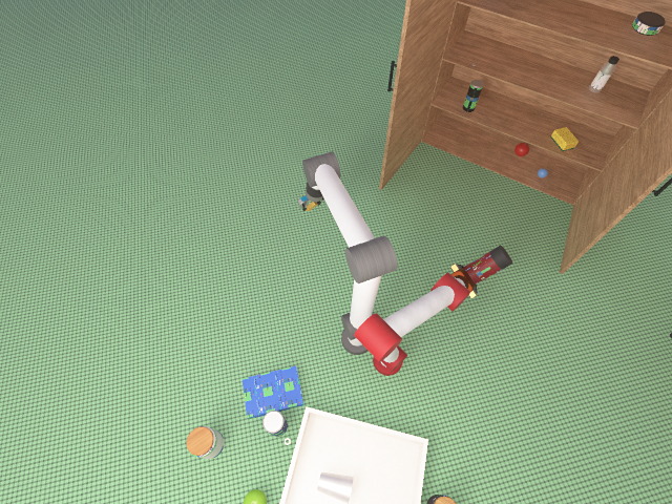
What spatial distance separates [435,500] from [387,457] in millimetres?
188

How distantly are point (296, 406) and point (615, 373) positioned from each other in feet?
3.749

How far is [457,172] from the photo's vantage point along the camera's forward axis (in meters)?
1.914

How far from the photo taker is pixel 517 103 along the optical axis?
181.7 cm

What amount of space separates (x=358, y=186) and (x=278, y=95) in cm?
75.2

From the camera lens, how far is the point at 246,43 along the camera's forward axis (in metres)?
2.412

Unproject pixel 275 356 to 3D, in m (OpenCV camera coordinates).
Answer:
(-0.221, 0.382, 1.479)

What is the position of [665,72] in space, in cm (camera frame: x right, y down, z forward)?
(118.1, -64.2, 145.1)

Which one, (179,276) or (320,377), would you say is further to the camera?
(179,276)

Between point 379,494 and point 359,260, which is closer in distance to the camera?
point 359,260

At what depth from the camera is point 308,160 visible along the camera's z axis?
1.229m

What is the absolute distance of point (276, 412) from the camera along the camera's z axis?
126.9 cm

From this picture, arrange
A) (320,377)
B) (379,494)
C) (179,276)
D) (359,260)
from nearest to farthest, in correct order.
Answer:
(359,260) → (379,494) → (320,377) → (179,276)

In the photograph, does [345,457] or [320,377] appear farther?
[320,377]

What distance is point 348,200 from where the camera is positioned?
108.0 centimetres

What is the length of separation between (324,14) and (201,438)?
2491 millimetres

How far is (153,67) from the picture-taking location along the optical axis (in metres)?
2.300

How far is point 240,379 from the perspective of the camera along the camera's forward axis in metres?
1.438

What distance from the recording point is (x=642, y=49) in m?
1.287

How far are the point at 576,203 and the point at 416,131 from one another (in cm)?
77.2

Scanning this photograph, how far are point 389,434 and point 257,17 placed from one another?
2.500 m

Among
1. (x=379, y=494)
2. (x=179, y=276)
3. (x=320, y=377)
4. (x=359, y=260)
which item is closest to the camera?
(x=359, y=260)

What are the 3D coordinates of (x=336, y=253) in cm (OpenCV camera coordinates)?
(0.2, 0.7, 169.4)
